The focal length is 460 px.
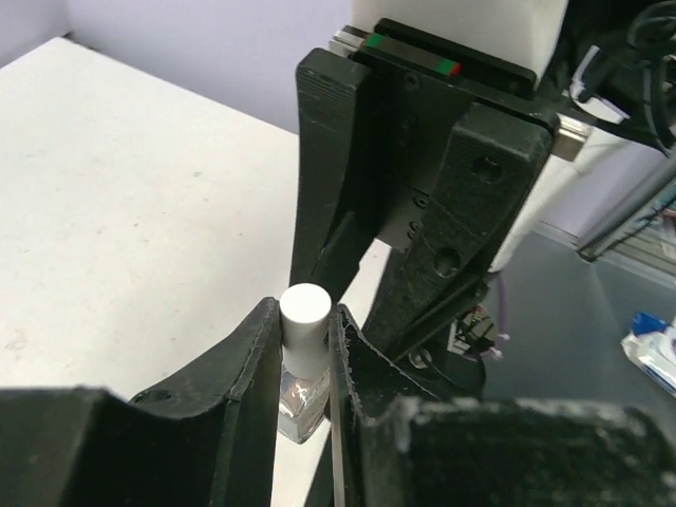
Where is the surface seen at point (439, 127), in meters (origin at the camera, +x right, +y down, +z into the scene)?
(0.030, -0.037, 0.135)

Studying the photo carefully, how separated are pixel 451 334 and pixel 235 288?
300 millimetres

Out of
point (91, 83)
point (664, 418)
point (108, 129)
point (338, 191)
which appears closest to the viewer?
point (338, 191)

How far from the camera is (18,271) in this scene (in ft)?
1.733

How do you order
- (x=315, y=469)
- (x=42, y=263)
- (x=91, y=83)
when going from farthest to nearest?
(x=91, y=83)
(x=42, y=263)
(x=315, y=469)

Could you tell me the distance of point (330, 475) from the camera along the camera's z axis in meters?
0.484

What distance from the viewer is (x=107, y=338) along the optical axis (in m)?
0.508

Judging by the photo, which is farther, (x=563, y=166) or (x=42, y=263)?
(x=42, y=263)

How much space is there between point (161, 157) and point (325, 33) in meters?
0.325

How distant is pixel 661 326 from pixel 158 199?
77.3 cm

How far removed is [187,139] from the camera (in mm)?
737

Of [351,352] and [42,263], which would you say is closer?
[351,352]

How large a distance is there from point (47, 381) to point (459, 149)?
1.667 ft

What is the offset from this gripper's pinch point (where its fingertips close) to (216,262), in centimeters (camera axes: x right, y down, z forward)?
(-15.3, -0.7, 46.0)

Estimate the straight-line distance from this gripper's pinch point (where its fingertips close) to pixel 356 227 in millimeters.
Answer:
41

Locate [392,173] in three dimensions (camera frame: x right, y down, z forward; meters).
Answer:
(0.019, -0.028, 0.162)

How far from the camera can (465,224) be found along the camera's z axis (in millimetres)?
130

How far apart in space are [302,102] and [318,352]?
7.7 centimetres

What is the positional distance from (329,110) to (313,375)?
85mm

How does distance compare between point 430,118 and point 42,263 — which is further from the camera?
point 42,263

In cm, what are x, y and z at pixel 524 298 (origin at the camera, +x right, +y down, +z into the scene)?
(28.8, 7.0, 71.4)

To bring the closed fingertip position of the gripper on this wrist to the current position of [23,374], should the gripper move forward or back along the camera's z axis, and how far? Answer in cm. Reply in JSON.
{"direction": "forward", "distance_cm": 31.3}

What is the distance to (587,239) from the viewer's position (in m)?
0.800

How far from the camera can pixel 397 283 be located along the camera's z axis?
148 millimetres

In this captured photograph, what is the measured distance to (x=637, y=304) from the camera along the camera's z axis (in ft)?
2.527

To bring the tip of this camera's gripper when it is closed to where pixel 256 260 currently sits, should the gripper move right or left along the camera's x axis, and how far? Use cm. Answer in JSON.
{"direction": "left", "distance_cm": 10.2}

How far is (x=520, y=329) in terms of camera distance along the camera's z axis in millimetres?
674
